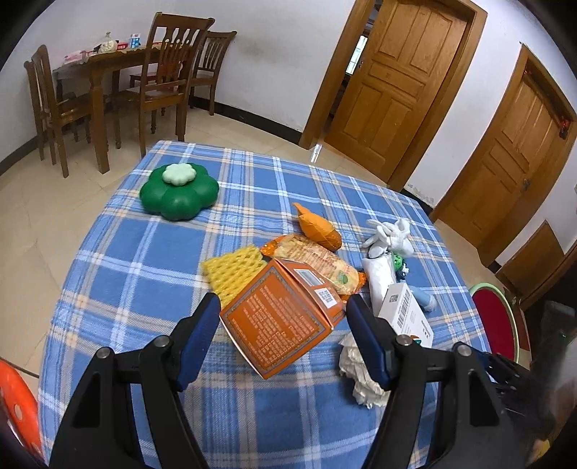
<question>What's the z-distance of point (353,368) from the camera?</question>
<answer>approx. 0.140 meters</answer>
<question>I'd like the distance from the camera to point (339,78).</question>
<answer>approx. 1.435 meters</answer>
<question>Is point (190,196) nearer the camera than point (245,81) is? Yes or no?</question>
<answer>yes</answer>
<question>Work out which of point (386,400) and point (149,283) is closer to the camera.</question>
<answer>point (386,400)</answer>
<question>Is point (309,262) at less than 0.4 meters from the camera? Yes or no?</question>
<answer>yes</answer>
